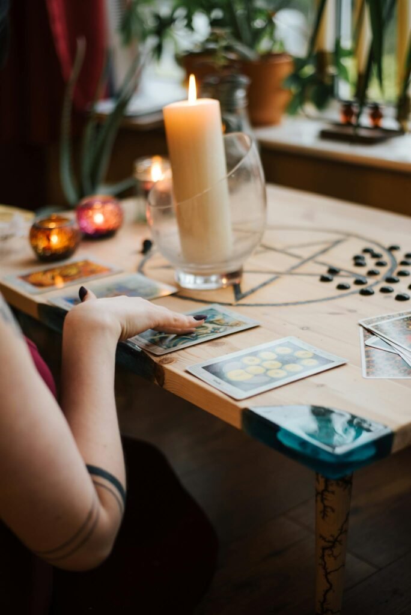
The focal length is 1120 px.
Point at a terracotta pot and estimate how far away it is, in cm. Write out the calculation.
Position in the image: (267, 87)
Endpoints: (263, 125), (272, 53)
Span in pixels = √((272 − 263)² + (125 − 53)²) = 73 px
Real span ≈ 13.3 cm
Distance = focal length × real span ÷ span in pixels = 1120 × 13.3 ÷ 73 = 204.1 cm
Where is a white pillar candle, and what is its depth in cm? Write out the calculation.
Position in the image: (200, 177)
Endpoints: (190, 77), (207, 263)
Span in pixels = √((207 − 190)² + (263 − 77)²) = 187 px
Real span ≈ 20.8 cm
Distance = focal length × real span ÷ span in pixels = 1120 × 20.8 ÷ 187 = 124.6 cm
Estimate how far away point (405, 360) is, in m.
1.088
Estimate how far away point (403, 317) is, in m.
1.173
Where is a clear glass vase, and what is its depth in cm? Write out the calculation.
Position in the image: (212, 220)
Endpoints: (176, 280), (255, 146)
Span in pixels = √((255 − 176)² + (280 − 146)²) = 156 px
Real span ≈ 17.8 cm
Distance = focal length × real span ÷ span in pixels = 1120 × 17.8 ÷ 156 = 127.8 cm
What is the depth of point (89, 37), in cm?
234.6
